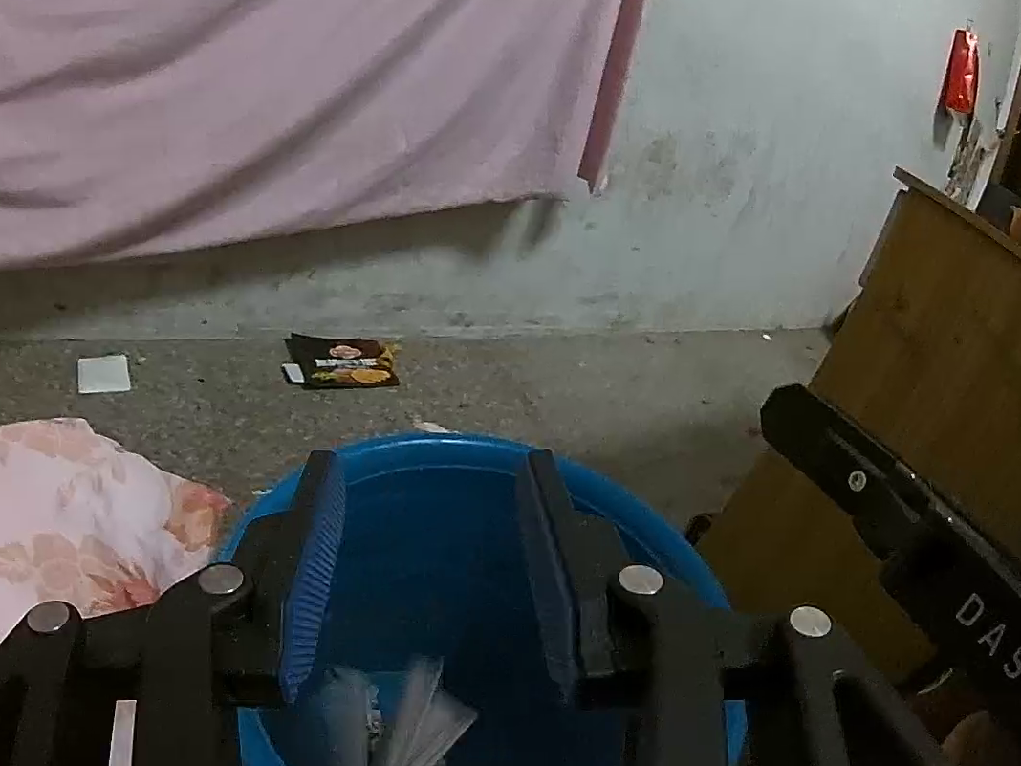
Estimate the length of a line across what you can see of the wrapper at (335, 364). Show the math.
Real size ≈ 21.4 cm
Opposite edges: (287, 360), (394, 369)
Size in pixels = √((394 − 287)² + (369 − 360)²) = 107 px
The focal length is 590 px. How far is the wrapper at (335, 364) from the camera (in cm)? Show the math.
Distance = focal length × real size ÷ size in pixels = 590 × 21.4 ÷ 107 = 118.0 cm
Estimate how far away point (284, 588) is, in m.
0.08
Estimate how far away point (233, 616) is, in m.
0.07
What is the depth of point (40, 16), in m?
0.63
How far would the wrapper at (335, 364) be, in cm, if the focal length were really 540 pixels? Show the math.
Distance = focal length × real size ÷ size in pixels = 540 × 21.4 ÷ 107 = 108.0 cm
